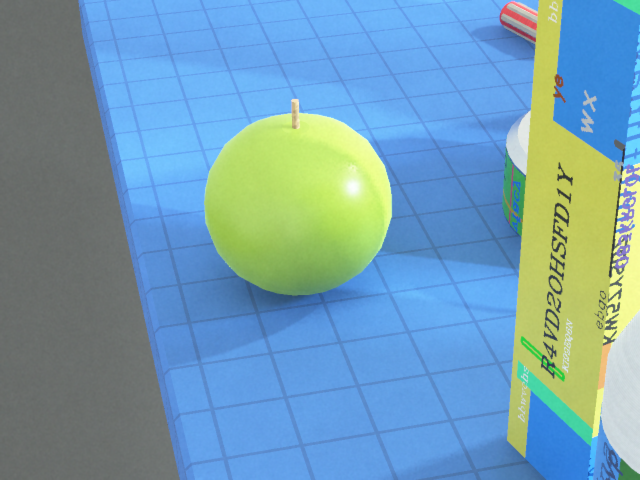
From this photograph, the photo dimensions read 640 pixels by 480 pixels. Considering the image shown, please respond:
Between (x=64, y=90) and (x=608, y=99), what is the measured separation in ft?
7.306

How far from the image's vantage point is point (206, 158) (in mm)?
581

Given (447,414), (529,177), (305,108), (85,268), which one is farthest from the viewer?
(85,268)

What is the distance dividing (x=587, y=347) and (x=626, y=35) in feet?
0.299

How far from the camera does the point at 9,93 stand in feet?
8.146

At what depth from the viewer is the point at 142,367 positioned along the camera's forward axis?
1820mm

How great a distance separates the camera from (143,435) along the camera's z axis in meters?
1.708

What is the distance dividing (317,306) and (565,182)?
15.0 cm

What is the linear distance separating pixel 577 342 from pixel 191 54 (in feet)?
1.100

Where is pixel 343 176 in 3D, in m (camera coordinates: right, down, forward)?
(0.008, -0.021, 0.465)

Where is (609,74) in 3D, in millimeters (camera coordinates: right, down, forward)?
(68, -39, 333)

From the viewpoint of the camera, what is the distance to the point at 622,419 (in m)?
0.297

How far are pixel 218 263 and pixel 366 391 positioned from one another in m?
0.091

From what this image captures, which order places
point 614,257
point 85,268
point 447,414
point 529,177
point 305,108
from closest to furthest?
point 614,257
point 529,177
point 447,414
point 305,108
point 85,268

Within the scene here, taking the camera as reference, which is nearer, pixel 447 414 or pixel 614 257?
pixel 614 257

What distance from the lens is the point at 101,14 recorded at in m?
0.706

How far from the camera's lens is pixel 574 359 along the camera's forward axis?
382 millimetres

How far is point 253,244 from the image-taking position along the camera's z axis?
1.531 ft

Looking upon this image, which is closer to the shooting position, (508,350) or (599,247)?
(599,247)

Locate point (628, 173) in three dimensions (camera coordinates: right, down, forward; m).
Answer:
(0.075, -0.016, 0.340)

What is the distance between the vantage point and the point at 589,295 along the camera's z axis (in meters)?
0.367

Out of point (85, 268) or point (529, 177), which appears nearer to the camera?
point (529, 177)

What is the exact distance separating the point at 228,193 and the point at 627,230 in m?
0.160
